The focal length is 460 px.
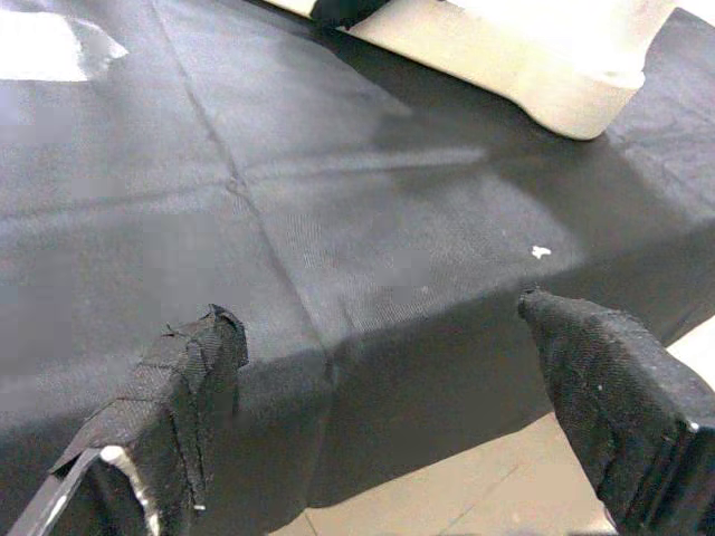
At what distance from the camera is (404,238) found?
0.665 ft

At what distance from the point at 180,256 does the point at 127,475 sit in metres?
0.108

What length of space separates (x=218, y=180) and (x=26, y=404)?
108 millimetres

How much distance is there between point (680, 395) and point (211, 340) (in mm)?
79

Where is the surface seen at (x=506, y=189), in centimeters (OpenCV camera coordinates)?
(8.0, -4.6, 25.1)

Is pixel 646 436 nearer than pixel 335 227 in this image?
Yes

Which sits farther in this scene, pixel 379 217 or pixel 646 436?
pixel 379 217

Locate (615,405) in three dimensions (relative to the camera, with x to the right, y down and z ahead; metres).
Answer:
(0.041, 0.022, 0.074)

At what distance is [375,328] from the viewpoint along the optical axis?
16.6cm

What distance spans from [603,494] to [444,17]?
0.296 metres

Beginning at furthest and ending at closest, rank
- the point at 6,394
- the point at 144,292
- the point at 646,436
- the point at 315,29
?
the point at 315,29 → the point at 144,292 → the point at 6,394 → the point at 646,436

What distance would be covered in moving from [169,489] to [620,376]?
0.074 m

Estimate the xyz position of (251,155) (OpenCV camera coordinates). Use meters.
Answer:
(-0.051, -0.054, 0.210)

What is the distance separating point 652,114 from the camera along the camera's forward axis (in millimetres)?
366

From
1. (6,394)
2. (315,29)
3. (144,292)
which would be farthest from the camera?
(315,29)

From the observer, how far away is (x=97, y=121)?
0.196 m

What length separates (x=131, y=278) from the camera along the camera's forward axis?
0.148m

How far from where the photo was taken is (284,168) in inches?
8.30

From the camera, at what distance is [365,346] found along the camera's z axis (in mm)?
163

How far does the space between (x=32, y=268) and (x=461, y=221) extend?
0.569ft

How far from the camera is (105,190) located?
171mm

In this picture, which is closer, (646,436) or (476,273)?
(646,436)

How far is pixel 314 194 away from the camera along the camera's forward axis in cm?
20.4
